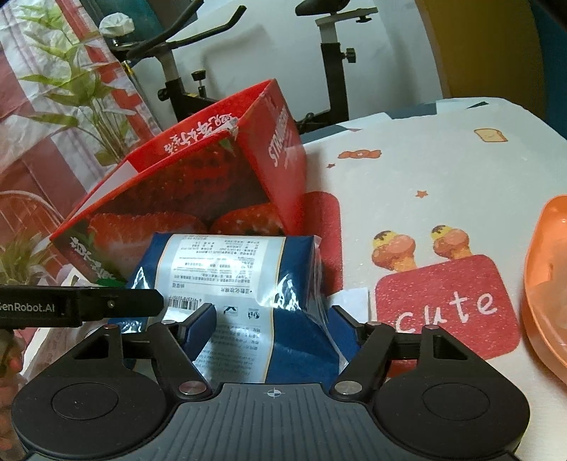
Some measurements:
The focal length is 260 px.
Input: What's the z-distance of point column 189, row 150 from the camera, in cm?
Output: Roughly 16.3 centimetres.
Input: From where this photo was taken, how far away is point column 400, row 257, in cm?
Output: Estimated at 18.6 centimetres.
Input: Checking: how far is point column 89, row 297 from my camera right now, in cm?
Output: Somewhere near 12.0 centimetres.
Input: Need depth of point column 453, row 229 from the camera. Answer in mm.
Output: The depth is 177 millimetres.
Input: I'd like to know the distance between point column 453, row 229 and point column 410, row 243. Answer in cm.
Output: They're about 4.1 centimetres apart.
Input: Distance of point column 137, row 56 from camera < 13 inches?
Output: No
